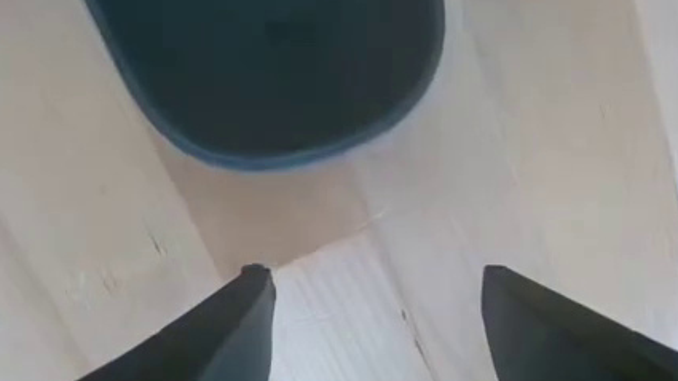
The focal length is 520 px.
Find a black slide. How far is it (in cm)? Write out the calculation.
Location: (262, 39)
Edges: (107, 45), (441, 45)
Apparent size = 441 − 107 = 334 px
True size ≈ 8.9 cm
Depth = focal length × true size ÷ apparent size = 520 × 8.9 ÷ 334 = 13.9 cm
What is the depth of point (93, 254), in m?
0.147
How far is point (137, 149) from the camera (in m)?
0.142
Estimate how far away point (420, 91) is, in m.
0.146
